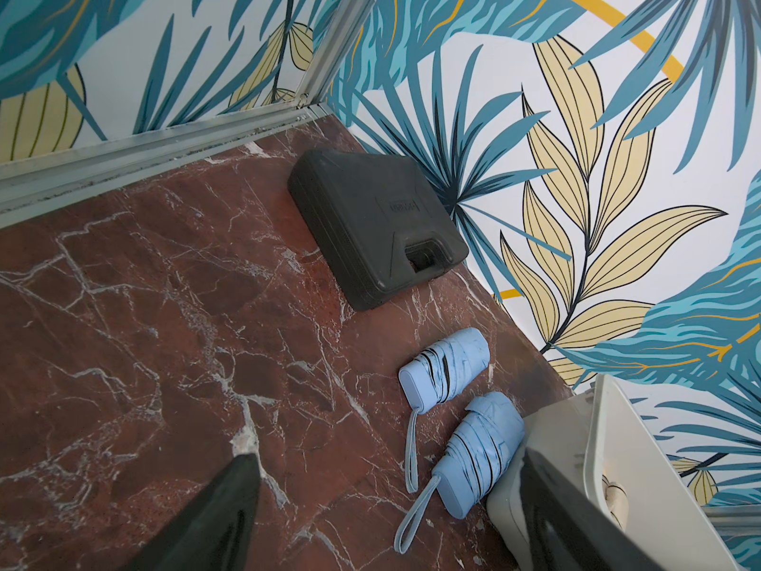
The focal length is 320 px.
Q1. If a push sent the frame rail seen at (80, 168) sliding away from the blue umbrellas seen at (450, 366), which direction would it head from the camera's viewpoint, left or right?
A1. left

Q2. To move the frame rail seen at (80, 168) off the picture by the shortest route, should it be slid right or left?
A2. left

